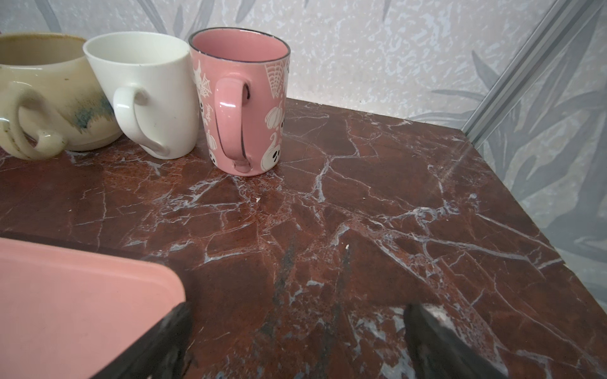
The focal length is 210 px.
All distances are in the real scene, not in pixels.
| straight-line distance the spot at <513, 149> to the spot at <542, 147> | 4.3 cm |
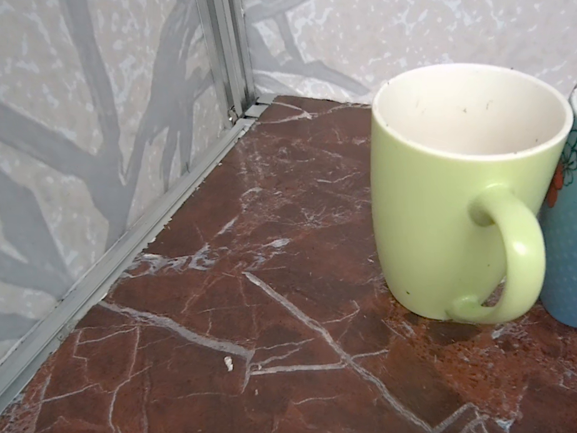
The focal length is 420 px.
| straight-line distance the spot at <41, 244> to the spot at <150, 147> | 13.0 cm |
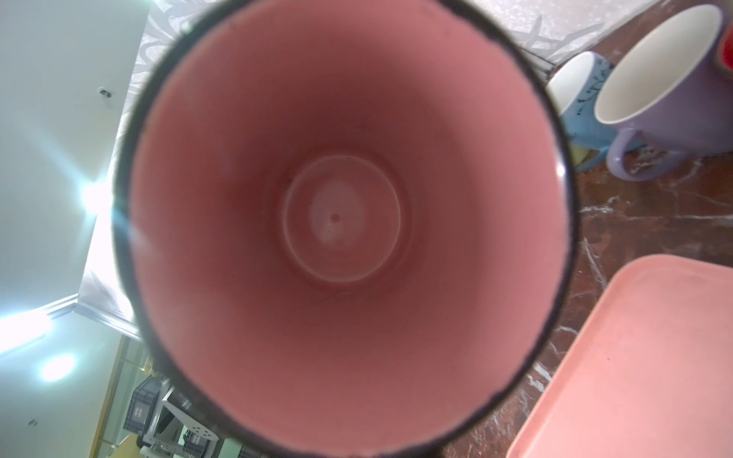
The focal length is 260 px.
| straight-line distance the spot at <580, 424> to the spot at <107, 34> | 246.3 cm |
